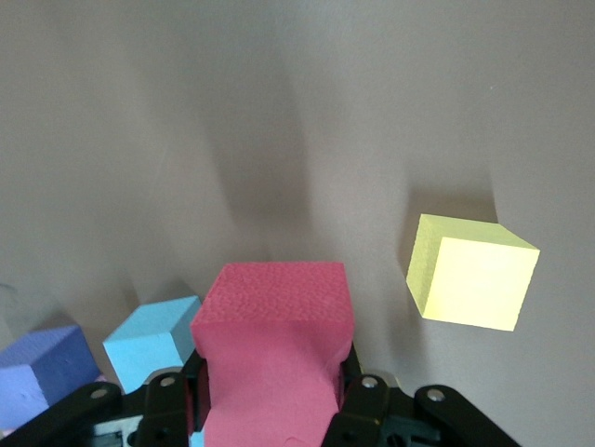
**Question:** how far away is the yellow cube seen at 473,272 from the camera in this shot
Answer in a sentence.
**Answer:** The depth at the yellow cube seen at 473,272 is 23.3 cm.

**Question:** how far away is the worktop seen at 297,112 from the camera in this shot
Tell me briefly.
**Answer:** The depth at the worktop seen at 297,112 is 27.2 cm.

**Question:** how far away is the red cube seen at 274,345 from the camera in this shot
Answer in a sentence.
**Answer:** The depth at the red cube seen at 274,345 is 13.0 cm.

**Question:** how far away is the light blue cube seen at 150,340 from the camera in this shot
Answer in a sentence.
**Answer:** The depth at the light blue cube seen at 150,340 is 27.4 cm.

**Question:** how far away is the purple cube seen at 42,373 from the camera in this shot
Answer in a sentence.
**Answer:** The depth at the purple cube seen at 42,373 is 30.1 cm.

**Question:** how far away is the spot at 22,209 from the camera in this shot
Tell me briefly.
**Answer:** The depth at the spot at 22,209 is 31.6 cm.

